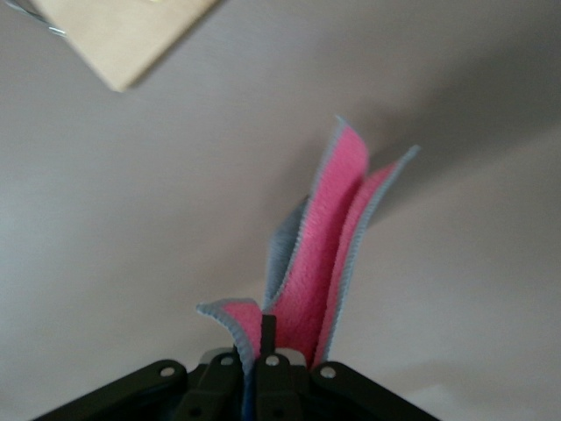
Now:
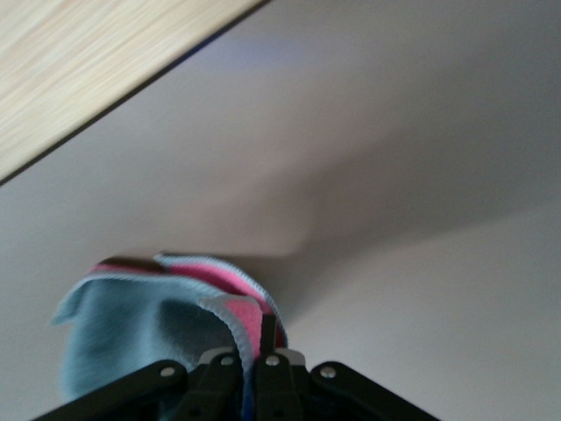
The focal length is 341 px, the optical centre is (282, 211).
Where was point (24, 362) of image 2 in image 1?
[208, 180]
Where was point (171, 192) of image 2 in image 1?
out of view
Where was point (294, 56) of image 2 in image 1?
out of view
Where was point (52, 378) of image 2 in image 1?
[226, 196]
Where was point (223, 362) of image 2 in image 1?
on the gripper
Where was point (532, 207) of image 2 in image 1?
out of view
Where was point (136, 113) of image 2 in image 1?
out of view
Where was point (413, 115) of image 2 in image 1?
out of view
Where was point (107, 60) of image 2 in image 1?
out of view
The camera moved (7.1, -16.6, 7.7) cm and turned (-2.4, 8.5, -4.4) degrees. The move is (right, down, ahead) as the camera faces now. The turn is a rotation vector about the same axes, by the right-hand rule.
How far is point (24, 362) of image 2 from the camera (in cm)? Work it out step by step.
Same point in image 1: (208, 180)
Lens distortion: small
Corrected for the turn = (208, 180) rotated by (2.4, -8.5, 4.4) degrees = (156, 156)
Disparity in y = 156 - 362 = -206 px
Pixels from centre = 156 - 211 = -55 px
Depth = (focal length · move down - pixels from centre · move ahead) / disparity = (341 · (-16.6) - (-55) · 7.7) / (-206) = (-5660.6 - (-423.5)) / (-206) = -5237.1 / (-206) = 25.4 cm
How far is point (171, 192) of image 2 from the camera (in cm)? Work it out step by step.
Same point in image 1: out of view, so can't triangulate
Depth by eye ≈ 17.4 cm
